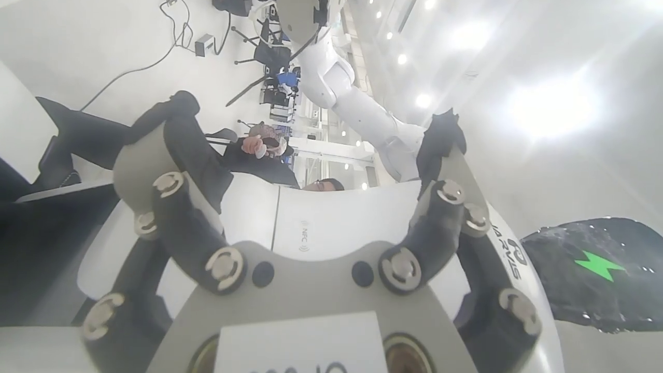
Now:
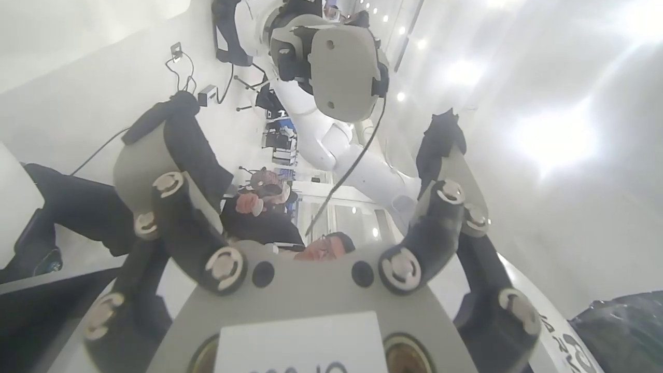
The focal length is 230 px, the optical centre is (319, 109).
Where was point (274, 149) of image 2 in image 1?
[272, 106]
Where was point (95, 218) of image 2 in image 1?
[107, 149]
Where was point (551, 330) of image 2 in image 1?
[503, 236]
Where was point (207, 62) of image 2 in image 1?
[203, 9]
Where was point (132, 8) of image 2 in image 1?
out of view
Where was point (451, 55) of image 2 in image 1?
[459, 16]
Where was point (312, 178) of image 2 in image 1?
[308, 136]
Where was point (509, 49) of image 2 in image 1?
[520, 12]
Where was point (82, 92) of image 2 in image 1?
[77, 30]
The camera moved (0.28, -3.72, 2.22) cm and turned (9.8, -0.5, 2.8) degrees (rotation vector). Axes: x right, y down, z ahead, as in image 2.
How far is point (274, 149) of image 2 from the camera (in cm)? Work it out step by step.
Same point in image 1: (272, 106)
Lens distortion: small
Without the rotation = (272, 106) rotated by (-9.8, 0.5, -2.8) degrees = (274, 148)
Disparity in y = 148 - 149 = -1 px, too small to triangulate
Depth by eye ≈ 513.7 cm
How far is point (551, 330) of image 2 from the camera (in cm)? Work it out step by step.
Same point in image 1: (503, 236)
Lens distortion: small
Without the rotation = (503, 236) rotated by (-9.8, 0.5, -2.8) degrees = (536, 284)
Disparity in y = 284 - 330 = -46 px
Pixels from centre = 284 - 109 = 175 px
Depth = (focal length · move down - pixels from centre · move ahead) / disparity = (230 · (-3.72) - 175 · 2.22) / (-46) = (-855.6 - 388.5) / (-46) = -1244.1 / (-46) = 27.0 cm
